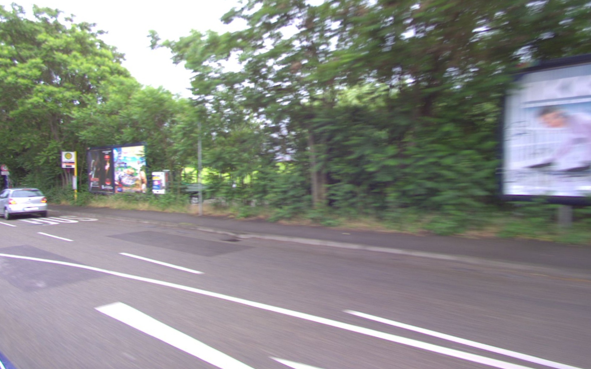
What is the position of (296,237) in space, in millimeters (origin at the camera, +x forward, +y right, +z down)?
(9550, 36, 1356)

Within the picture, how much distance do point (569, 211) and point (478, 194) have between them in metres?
1.65

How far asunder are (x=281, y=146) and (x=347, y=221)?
13.1ft

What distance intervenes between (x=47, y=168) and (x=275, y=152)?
19817 mm

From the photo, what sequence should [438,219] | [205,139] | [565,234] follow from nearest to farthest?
[565,234] < [438,219] < [205,139]

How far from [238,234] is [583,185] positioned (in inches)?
323

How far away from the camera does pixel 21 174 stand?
31657 mm

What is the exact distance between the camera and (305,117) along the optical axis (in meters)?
10.9

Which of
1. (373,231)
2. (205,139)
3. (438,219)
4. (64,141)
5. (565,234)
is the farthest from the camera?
(64,141)

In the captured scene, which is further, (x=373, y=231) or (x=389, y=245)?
(x=373, y=231)

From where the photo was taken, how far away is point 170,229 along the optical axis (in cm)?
1247

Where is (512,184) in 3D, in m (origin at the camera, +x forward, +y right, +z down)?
(7.88, 4.66, 0.01)

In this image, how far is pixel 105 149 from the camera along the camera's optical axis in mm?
25531

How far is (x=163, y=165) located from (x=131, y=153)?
7.46 feet

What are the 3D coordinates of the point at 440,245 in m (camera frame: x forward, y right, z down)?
(7.75, 3.08, 1.25)

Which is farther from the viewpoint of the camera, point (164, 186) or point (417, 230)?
point (164, 186)

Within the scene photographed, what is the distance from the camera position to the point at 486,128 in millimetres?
8598

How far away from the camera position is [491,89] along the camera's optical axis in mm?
7130

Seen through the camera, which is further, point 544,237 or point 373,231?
point 373,231

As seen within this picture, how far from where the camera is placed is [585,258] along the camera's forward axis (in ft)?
21.2

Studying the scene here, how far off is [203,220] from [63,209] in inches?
562

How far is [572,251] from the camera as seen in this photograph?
6731mm

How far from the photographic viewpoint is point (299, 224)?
1089 cm
